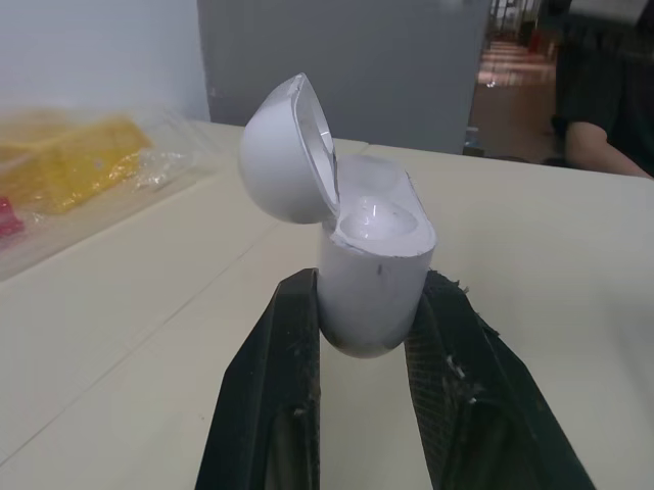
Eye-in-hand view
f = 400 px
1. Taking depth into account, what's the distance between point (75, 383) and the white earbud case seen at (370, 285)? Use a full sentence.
The actual distance between point (75, 383) and the white earbud case seen at (370, 285) is close to 24.1 centimeters.
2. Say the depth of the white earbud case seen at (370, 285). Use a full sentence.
The camera is separated from the white earbud case seen at (370, 285) by 6.9 centimeters.
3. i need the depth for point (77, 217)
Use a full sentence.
Point (77, 217) has a depth from the camera of 41.2 centimeters.
